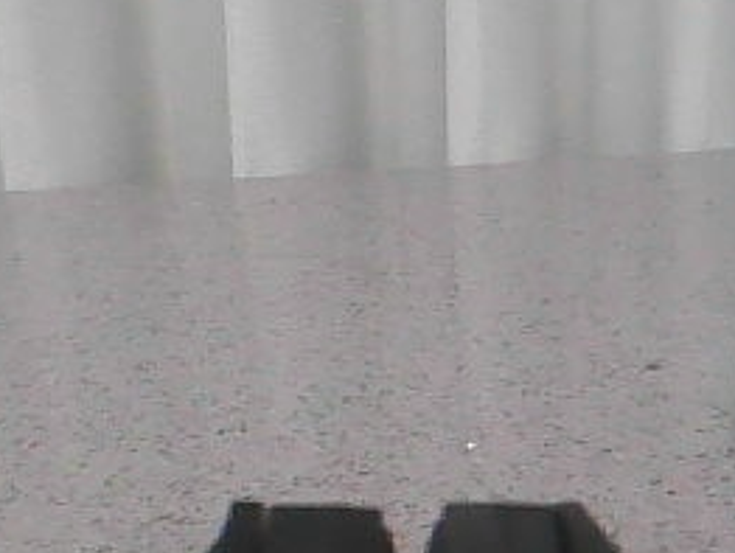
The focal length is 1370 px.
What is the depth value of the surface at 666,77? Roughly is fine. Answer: 80 centimeters
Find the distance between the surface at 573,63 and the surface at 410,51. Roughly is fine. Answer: 10 centimeters
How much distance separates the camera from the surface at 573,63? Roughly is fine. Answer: 81 centimeters
